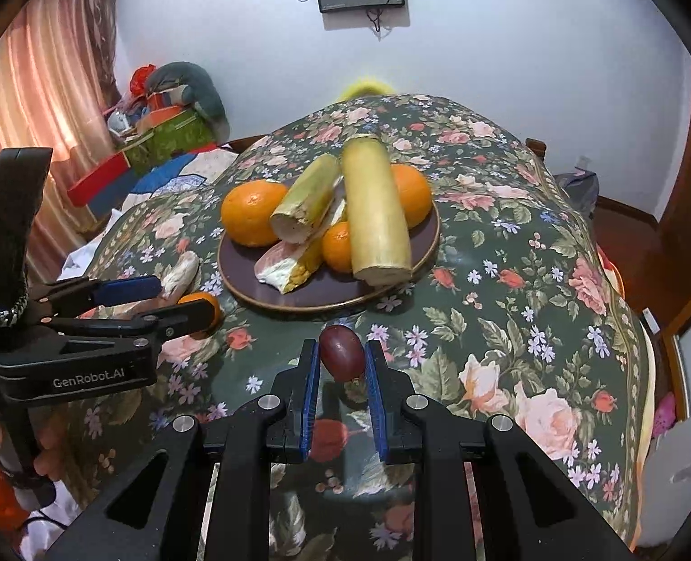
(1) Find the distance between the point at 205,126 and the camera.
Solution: 136.0 cm
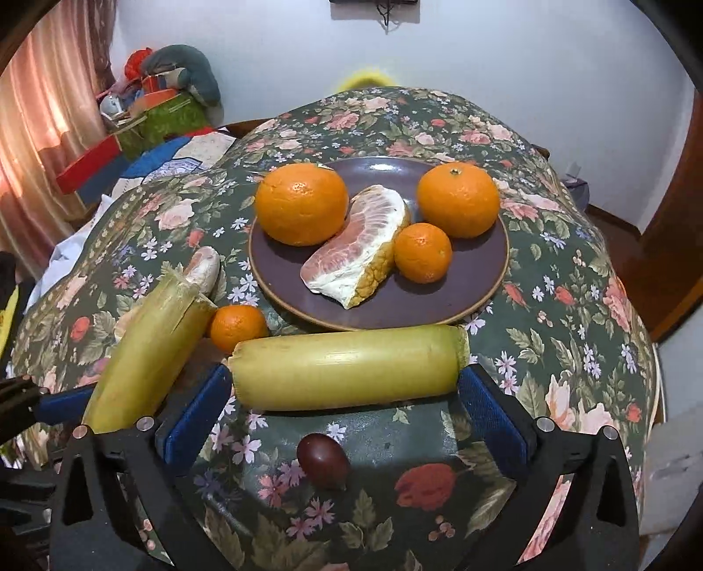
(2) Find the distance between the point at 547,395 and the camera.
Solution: 11.4 cm
